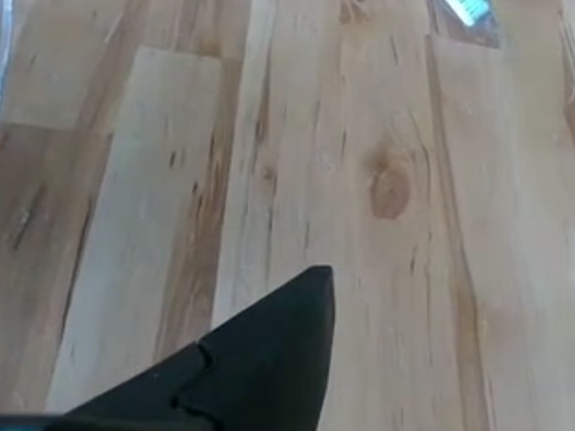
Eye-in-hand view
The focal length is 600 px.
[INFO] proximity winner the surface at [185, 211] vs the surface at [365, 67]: surface at [185, 211]
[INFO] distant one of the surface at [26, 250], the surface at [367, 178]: surface at [367, 178]
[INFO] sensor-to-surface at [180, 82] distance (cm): 26.3
